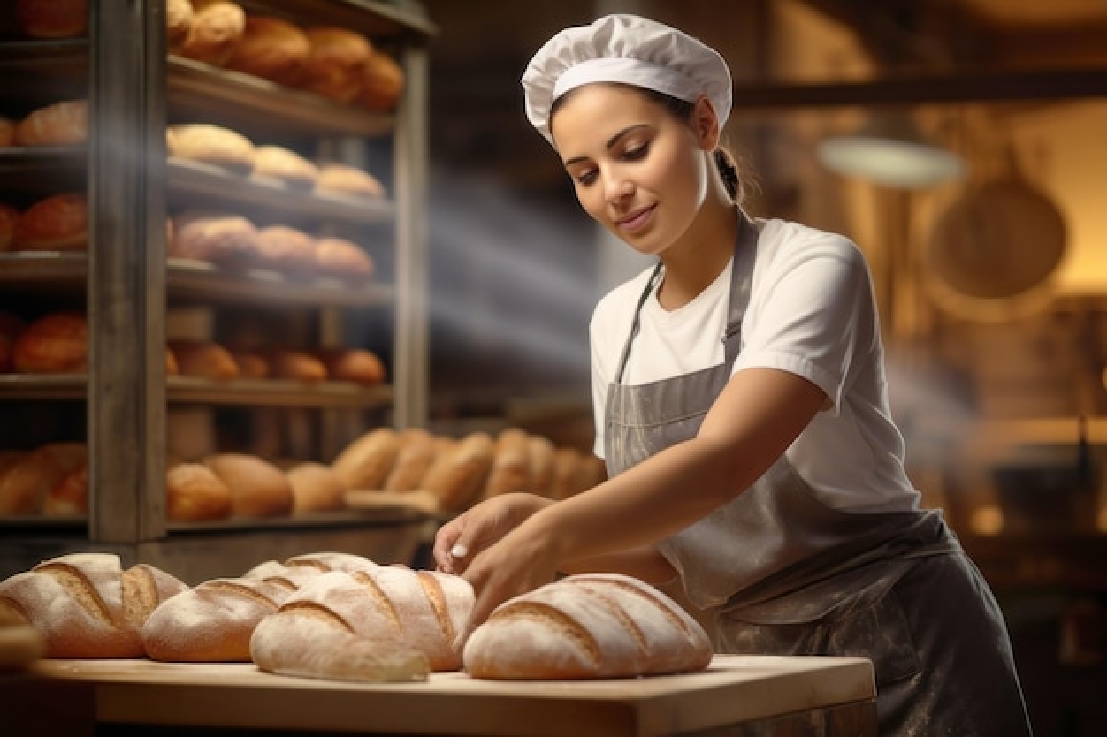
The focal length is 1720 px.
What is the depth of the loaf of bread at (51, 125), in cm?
352.0
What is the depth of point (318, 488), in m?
4.043
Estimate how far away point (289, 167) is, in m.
4.102
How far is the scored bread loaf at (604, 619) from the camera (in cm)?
175.7
